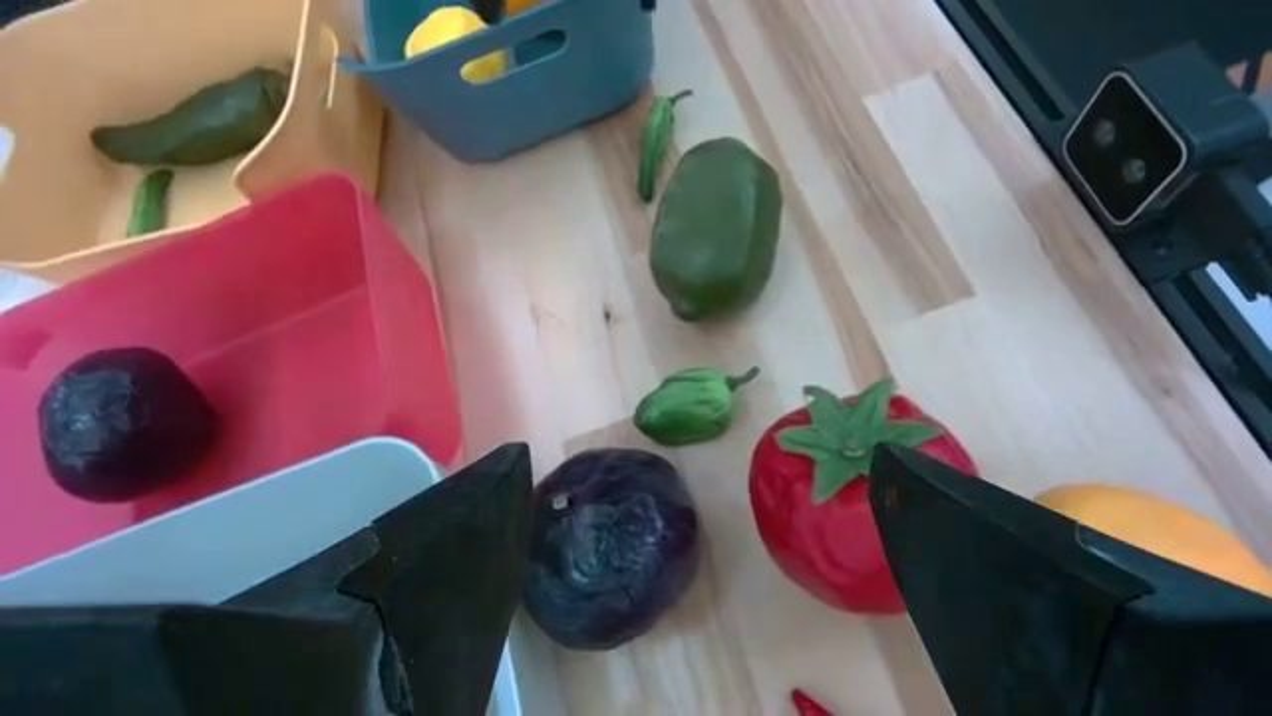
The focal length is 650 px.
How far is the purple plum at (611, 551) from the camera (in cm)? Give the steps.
True size ~ 6.2 cm
Edge pixels: (611, 448), (611, 647)
Apparent size = 647 - 448 = 199 px
Depth = focal length * true size / apparent size = 650 * 6.2 / 199 = 20.3 cm
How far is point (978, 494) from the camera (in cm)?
8.4
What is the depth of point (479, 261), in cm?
31.3
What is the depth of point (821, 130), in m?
0.297
